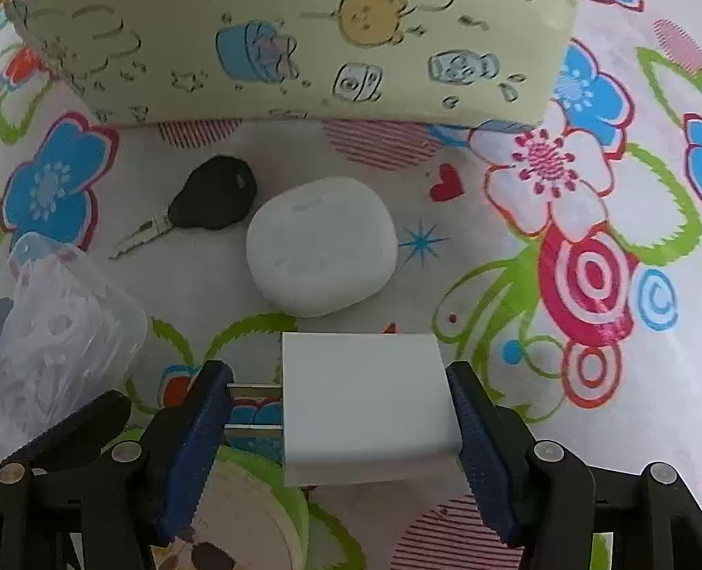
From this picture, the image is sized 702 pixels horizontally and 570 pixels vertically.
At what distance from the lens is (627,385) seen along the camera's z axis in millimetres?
140

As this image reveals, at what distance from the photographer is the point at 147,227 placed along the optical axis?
162 mm

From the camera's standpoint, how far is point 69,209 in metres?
0.17

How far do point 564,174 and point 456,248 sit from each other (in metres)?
0.06

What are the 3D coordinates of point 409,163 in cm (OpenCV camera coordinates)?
(2.4, -4.9, 16.3)

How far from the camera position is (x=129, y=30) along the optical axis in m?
0.11

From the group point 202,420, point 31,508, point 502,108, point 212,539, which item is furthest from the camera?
point 502,108

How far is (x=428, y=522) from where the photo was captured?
134mm

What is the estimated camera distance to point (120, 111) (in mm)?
156

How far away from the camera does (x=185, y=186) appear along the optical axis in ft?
0.53

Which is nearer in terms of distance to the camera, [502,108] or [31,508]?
[31,508]

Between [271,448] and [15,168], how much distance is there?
20.9 centimetres

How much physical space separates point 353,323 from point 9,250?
184 mm

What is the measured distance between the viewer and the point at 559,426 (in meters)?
0.14

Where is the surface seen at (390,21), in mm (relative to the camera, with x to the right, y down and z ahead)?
(12, -77, 103)

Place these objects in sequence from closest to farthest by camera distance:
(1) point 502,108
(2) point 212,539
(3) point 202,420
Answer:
(3) point 202,420 < (2) point 212,539 < (1) point 502,108

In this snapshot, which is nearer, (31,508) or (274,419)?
(31,508)

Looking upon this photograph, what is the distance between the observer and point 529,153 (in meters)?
0.16

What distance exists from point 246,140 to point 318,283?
3.11 inches

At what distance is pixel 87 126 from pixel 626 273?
271 millimetres

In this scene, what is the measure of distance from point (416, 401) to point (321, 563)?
86 millimetres

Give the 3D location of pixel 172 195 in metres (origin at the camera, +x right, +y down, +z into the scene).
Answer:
(-0.077, -0.038, 0.165)

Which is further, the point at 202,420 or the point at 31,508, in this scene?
the point at 202,420
